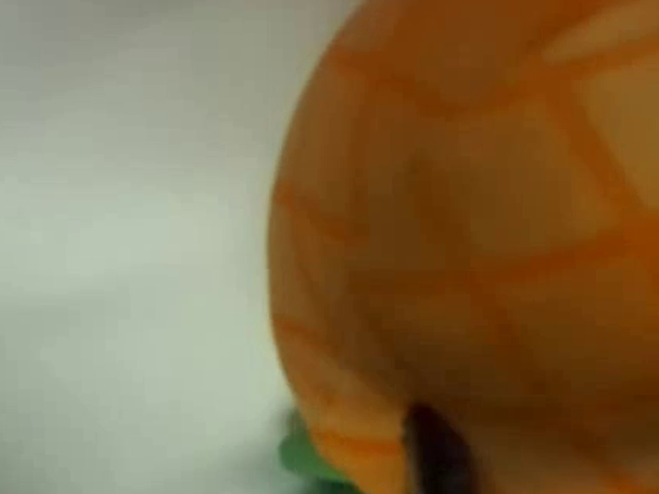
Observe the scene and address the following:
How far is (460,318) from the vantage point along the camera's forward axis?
5.37 inches

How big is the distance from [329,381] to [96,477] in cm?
9.8

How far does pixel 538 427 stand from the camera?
13.9 cm

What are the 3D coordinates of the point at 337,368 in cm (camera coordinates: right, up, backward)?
(0.1, -1.7, -15.7)

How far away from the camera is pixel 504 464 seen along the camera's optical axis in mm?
145

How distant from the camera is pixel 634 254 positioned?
128 millimetres

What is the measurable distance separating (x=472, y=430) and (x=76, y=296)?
0.348 feet

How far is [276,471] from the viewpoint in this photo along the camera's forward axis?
23.7 cm

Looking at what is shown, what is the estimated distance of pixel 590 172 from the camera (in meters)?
0.128

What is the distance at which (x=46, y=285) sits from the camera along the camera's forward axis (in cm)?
22.5

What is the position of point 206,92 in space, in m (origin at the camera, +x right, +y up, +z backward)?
(-0.022, 0.027, -0.209)

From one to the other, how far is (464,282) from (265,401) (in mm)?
104

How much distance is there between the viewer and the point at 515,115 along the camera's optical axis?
0.131 m

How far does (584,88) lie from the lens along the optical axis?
129 mm

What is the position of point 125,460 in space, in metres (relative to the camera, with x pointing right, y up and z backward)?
(-0.043, -0.045, -0.239)
